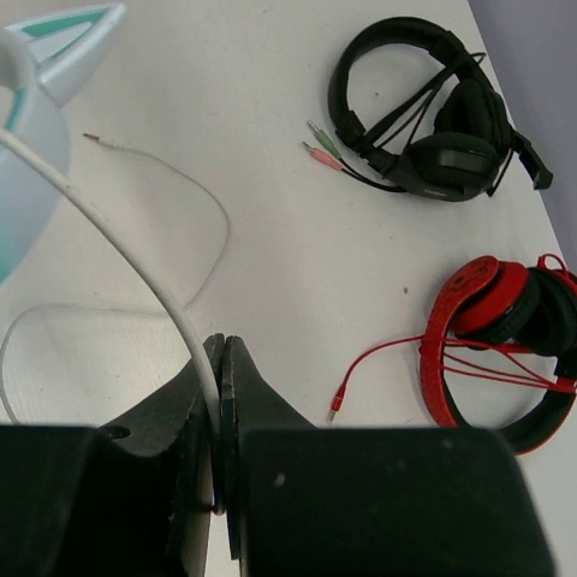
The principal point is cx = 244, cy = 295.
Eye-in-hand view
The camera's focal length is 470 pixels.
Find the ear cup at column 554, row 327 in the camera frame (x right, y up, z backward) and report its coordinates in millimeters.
(289, -30, -434)
